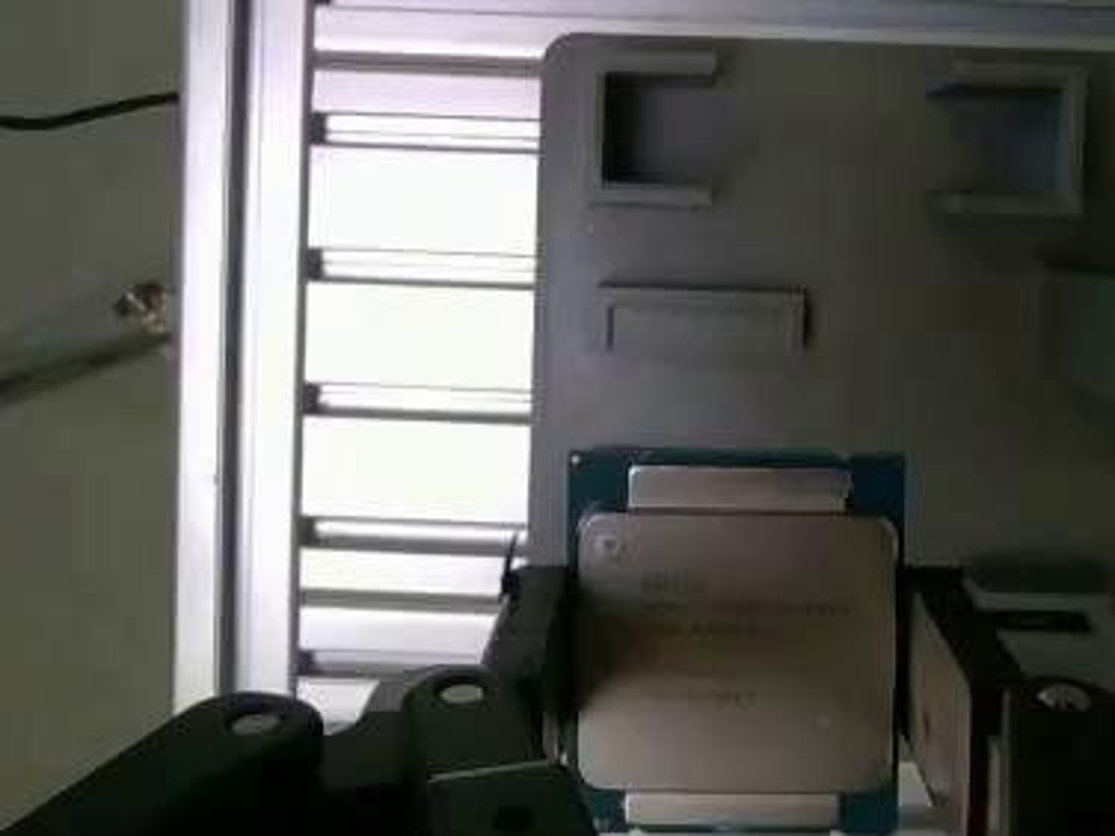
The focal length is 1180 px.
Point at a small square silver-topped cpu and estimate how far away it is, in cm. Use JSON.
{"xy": [736, 635], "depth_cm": 15.6}
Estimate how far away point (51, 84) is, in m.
1.174
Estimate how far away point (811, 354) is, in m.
0.335
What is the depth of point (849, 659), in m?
0.156
